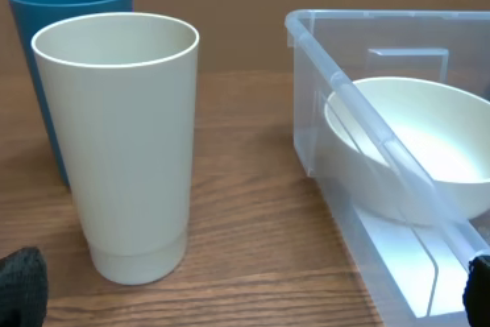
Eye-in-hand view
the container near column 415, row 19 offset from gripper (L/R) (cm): right by 16
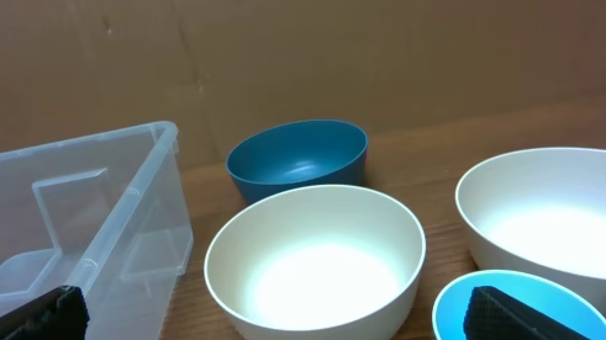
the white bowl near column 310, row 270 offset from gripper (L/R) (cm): right by 4
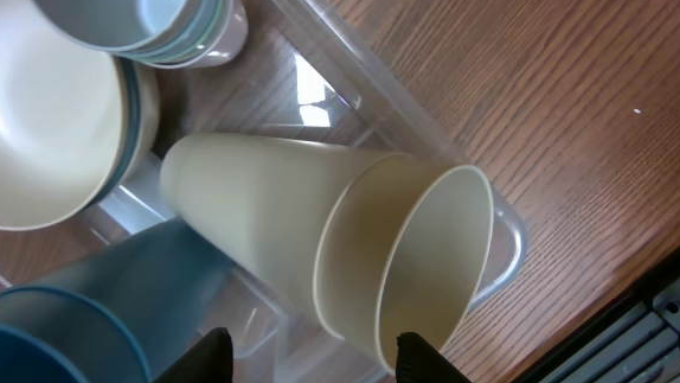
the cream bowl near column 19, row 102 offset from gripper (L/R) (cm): left by 23
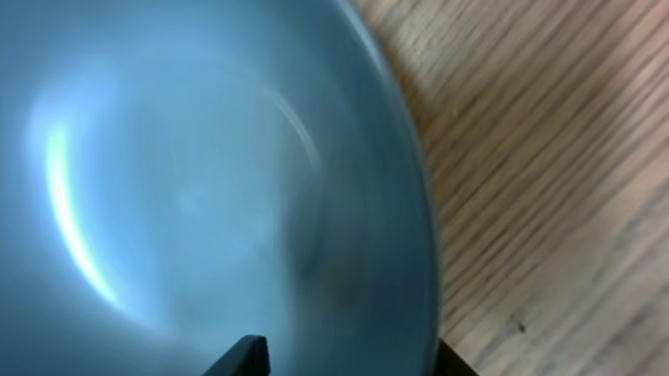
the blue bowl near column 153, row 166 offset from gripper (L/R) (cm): left by 6
